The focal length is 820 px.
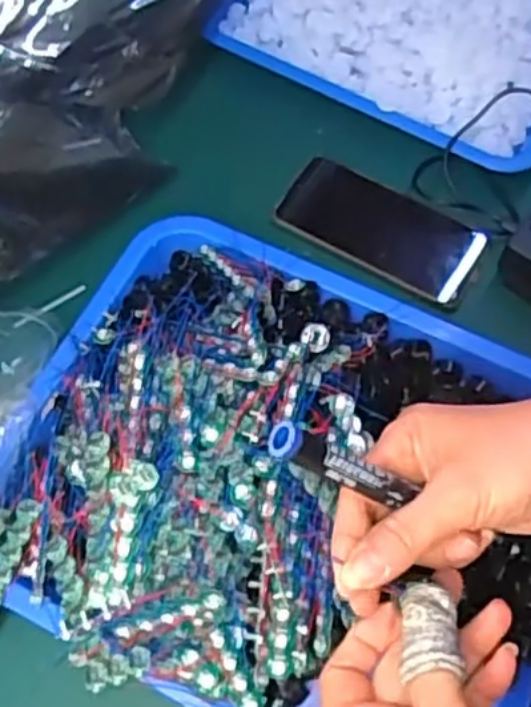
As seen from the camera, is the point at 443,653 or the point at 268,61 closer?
the point at 443,653

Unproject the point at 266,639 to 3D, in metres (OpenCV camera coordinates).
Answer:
(0.001, 0.160, 0.464)

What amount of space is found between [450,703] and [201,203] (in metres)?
0.455

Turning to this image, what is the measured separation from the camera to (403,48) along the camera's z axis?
0.690 m

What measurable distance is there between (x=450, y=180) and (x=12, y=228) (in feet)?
1.142

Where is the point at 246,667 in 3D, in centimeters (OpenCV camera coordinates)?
(-1.0, 17.2, 45.7)

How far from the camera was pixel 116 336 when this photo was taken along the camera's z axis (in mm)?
559

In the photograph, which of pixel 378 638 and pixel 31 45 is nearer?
pixel 378 638

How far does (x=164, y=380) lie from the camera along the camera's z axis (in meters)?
0.519

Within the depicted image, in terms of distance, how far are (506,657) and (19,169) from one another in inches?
20.12

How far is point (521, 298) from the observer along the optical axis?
64.2 cm

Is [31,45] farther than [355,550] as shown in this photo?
Yes

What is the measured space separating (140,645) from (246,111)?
1.420ft

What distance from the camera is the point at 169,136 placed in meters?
0.668

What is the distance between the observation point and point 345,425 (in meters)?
0.529

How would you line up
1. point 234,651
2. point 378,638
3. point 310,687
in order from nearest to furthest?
point 378,638, point 234,651, point 310,687

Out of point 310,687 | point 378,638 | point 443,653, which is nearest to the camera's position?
point 443,653

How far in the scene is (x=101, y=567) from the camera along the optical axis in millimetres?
475

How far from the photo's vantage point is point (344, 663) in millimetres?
362

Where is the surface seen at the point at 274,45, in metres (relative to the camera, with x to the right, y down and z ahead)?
(0.008, -0.274, 0.714)

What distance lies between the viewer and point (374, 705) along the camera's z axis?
345mm

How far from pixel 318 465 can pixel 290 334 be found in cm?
25.7

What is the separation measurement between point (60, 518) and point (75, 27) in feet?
1.433
